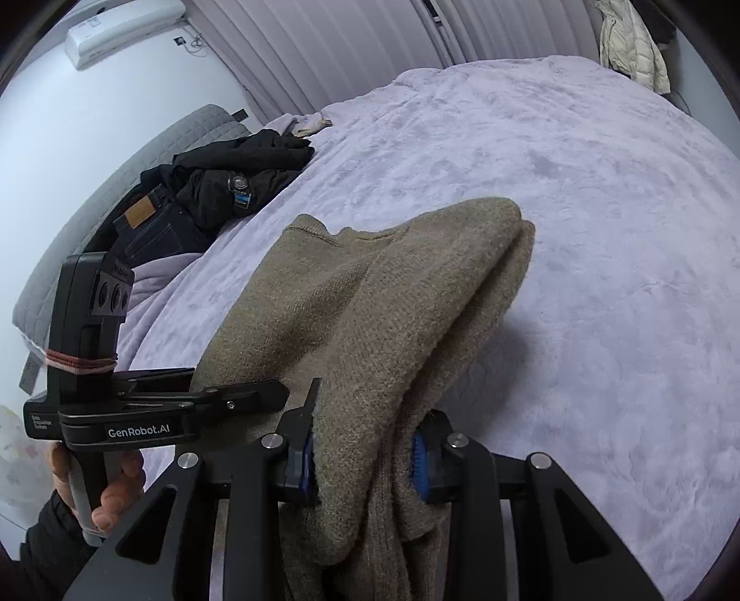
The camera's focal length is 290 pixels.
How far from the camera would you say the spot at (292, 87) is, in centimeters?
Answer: Around 143.8 cm.
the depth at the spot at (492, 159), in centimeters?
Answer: Around 31.9 cm.
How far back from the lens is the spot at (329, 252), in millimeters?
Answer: Around 219 mm.
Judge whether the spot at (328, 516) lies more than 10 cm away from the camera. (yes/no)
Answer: No.
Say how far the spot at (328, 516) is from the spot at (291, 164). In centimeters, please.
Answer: Around 74.3 cm.
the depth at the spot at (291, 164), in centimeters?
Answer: Around 63.9 cm.
